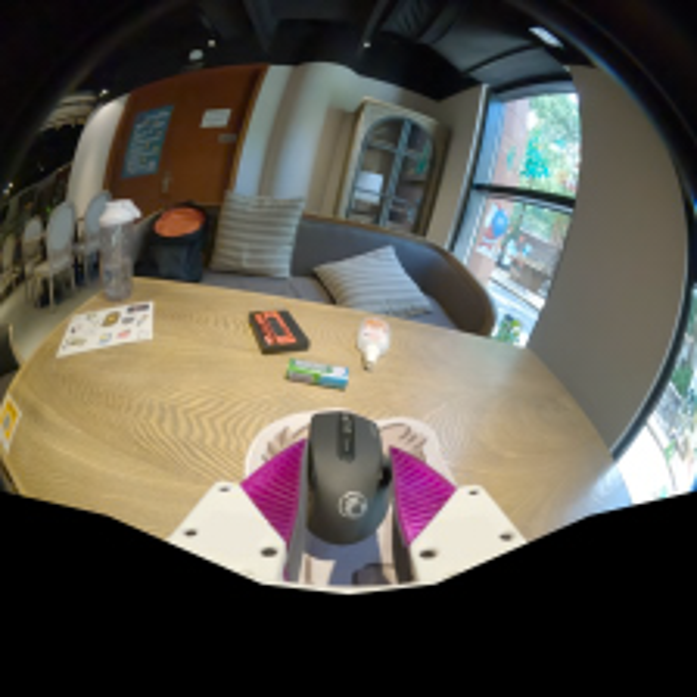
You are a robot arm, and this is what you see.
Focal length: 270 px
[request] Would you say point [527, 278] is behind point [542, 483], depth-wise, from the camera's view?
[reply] Yep
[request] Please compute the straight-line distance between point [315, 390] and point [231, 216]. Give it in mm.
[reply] 1232mm
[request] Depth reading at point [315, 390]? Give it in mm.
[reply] 366mm
